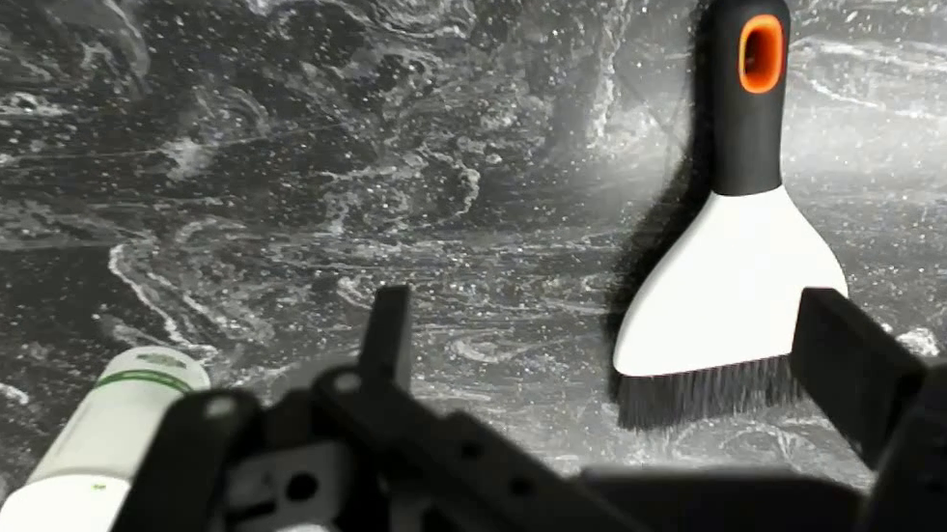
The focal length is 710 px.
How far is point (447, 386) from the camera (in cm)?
47.4
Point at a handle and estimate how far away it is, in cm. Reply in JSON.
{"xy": [751, 16], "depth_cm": 33.5}
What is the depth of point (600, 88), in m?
0.37
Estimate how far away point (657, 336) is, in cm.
44.4
